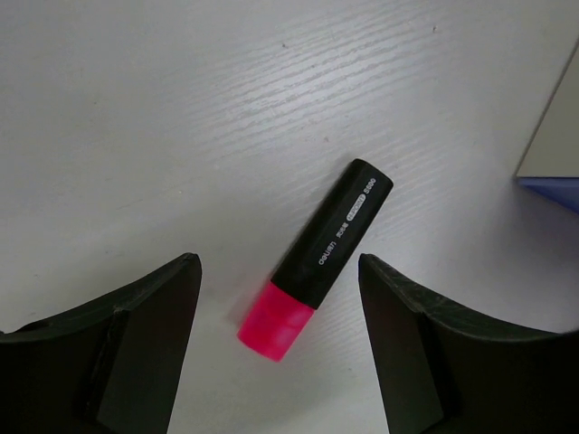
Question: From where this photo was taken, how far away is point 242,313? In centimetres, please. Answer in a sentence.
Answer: From the lens, point 242,313 is about 18.5 cm away.

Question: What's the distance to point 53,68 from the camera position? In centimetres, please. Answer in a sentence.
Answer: The range from the camera to point 53,68 is 15.9 cm.

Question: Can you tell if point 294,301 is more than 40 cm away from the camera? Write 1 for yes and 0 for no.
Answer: 0

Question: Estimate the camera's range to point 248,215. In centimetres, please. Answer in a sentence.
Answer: Point 248,215 is at a depth of 17.9 cm.

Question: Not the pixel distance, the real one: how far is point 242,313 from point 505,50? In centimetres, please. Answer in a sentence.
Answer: Measured point to point, point 242,313 and point 505,50 are 19.6 cm apart.

